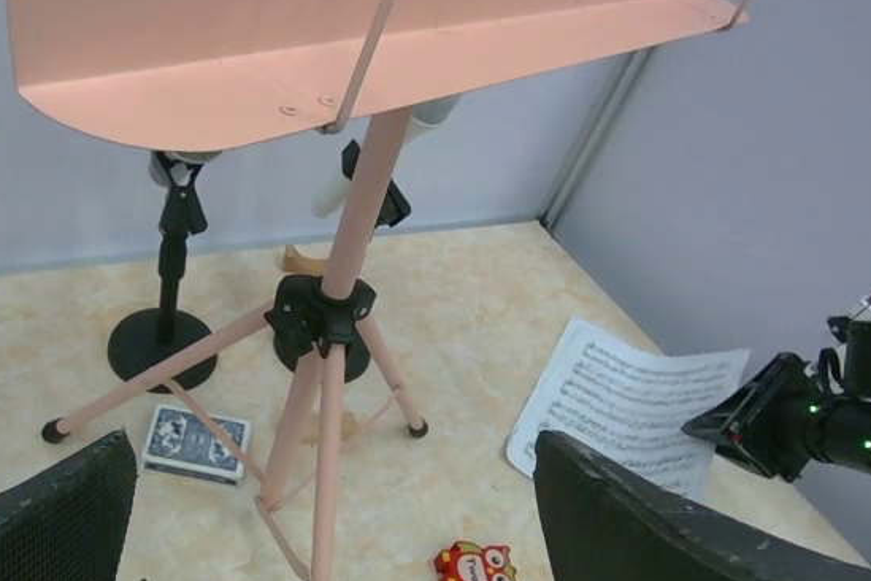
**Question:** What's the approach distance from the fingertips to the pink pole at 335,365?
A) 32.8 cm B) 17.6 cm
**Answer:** B) 17.6 cm

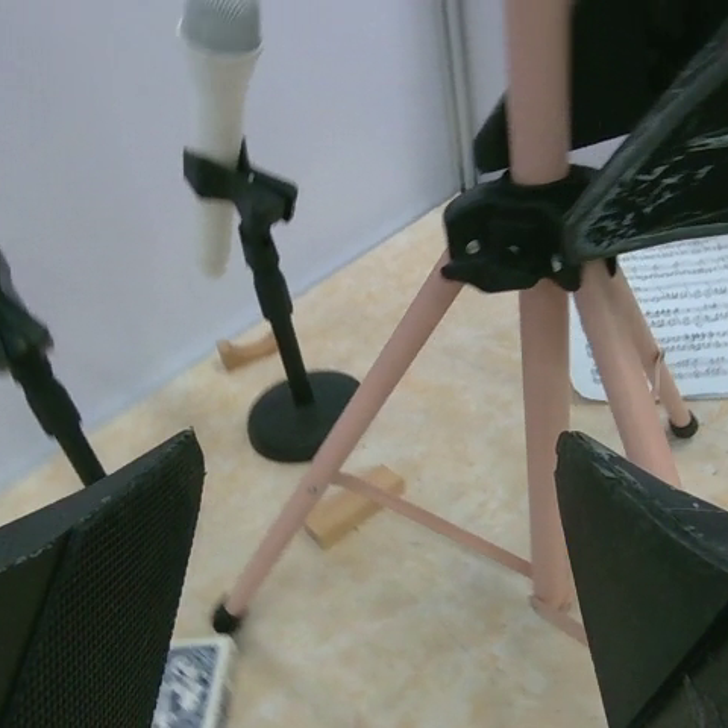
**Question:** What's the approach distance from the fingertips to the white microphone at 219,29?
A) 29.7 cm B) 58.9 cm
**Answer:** A) 29.7 cm

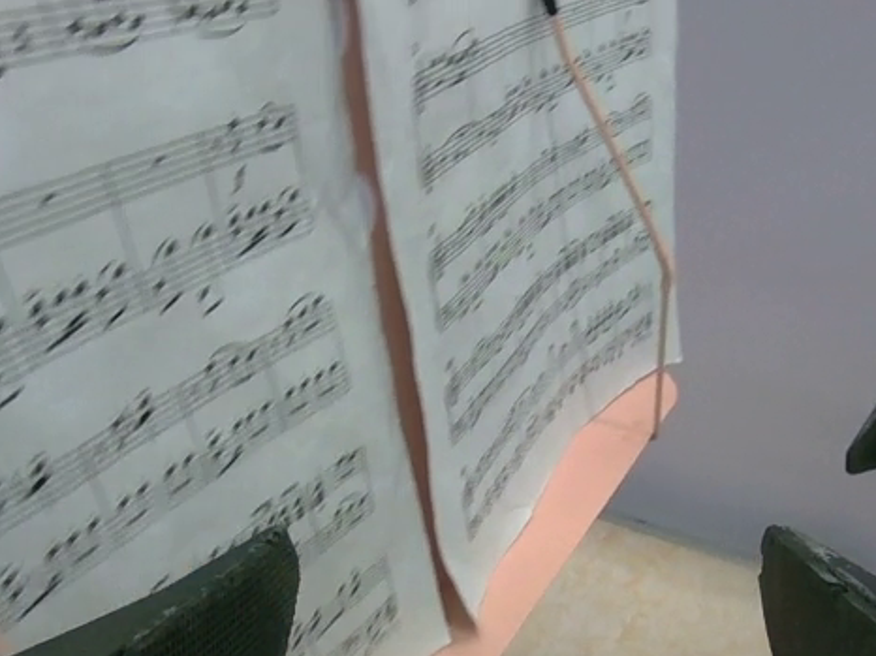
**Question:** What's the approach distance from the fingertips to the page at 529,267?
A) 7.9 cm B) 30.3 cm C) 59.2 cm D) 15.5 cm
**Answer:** D) 15.5 cm

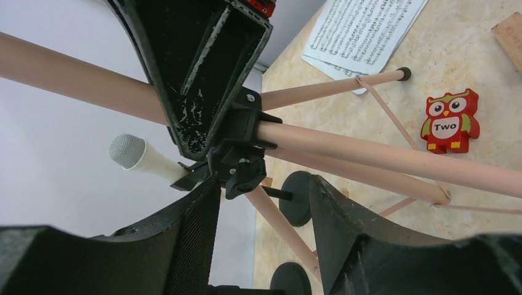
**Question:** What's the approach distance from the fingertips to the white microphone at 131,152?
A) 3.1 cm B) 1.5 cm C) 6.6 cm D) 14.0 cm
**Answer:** D) 14.0 cm

